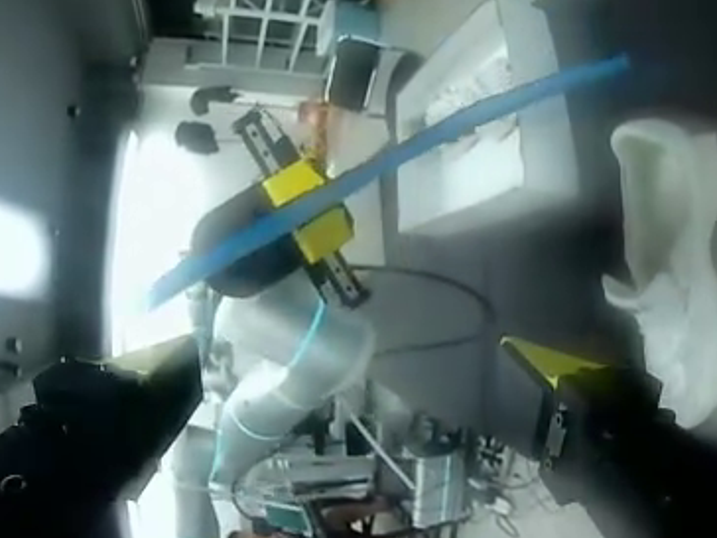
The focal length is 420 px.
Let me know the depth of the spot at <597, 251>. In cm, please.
Around 45.0 centimetres
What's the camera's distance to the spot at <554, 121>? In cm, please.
Around 46.8 centimetres
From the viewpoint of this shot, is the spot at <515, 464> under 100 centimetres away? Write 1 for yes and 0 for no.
0
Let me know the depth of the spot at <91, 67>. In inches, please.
Around 148.5 inches
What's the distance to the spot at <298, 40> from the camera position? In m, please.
Around 4.049 metres
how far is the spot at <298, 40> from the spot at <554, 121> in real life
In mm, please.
Around 4362 millimetres
